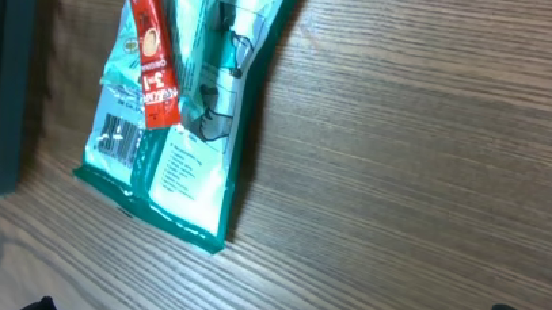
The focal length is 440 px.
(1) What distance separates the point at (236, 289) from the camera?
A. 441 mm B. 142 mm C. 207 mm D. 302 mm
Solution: D.
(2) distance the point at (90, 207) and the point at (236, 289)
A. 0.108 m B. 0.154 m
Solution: B.
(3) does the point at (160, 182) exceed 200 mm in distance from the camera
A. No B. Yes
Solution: B.
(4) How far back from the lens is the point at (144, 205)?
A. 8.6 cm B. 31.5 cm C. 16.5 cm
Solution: B.
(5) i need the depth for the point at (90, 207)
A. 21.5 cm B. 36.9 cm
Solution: B.
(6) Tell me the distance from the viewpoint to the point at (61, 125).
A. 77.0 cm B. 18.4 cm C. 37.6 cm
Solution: C.
